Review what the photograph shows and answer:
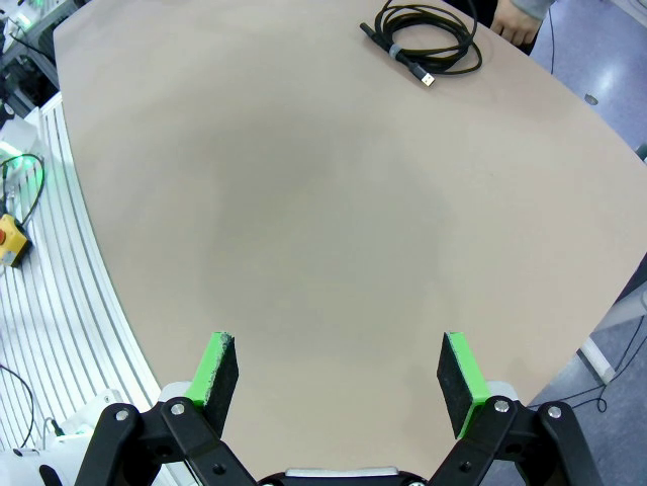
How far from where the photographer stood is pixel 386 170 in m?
0.364

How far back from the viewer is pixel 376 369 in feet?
0.984

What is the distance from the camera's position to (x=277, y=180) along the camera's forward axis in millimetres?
376

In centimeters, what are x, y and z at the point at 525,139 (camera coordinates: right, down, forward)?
(22.4, -12.5, 36.0)

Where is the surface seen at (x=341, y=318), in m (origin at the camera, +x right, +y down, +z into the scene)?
(0.013, 0.059, 0.319)

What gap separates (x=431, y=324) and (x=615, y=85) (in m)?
2.061

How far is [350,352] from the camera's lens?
1.009 feet

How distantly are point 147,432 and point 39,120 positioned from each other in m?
1.025

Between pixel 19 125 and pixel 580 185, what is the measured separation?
1096 millimetres

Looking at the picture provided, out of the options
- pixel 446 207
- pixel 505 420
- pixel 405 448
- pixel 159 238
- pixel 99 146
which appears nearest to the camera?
pixel 505 420

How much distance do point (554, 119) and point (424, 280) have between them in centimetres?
26.7

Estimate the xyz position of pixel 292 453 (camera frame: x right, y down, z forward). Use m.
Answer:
(-0.028, 0.173, 0.282)

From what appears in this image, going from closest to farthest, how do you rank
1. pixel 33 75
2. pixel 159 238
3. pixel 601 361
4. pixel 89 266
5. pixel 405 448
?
pixel 405 448
pixel 159 238
pixel 89 266
pixel 601 361
pixel 33 75

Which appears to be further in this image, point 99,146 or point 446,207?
point 99,146

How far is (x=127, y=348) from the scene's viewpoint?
48.5 centimetres

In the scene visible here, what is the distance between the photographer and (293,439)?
286 mm

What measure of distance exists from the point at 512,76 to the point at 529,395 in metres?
0.375

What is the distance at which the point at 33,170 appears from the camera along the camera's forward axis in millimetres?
659

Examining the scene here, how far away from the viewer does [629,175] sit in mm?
330

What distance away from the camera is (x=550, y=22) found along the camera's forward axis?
5.146 feet

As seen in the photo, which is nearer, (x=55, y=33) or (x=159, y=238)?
(x=159, y=238)

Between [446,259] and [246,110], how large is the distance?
0.942 ft

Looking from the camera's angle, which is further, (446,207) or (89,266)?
(89,266)
